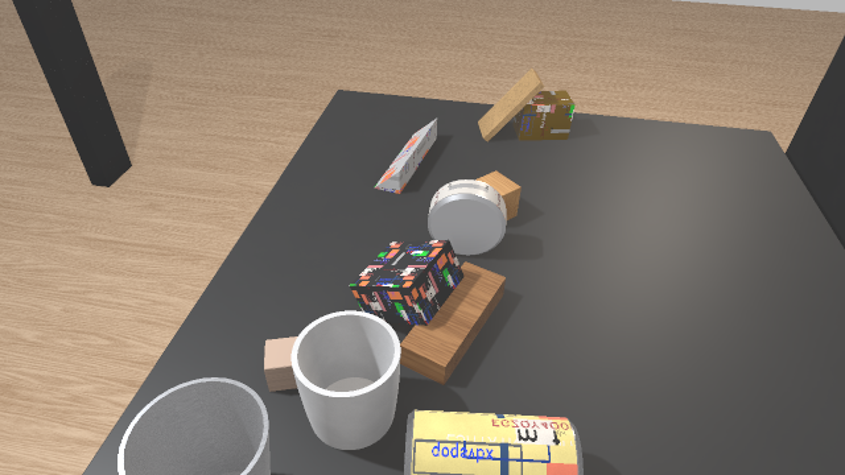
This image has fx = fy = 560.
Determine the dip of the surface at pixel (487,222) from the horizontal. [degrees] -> 90
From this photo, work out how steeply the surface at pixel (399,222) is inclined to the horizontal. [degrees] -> 0
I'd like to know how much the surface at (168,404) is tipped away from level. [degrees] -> 82
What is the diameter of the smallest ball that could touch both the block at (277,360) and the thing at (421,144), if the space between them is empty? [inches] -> 10.9
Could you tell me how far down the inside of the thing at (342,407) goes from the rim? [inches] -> 3.0
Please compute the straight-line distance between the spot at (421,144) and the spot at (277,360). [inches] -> 15.4
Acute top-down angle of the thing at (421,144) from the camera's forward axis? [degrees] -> 18
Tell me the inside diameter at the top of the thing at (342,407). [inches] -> 2.9
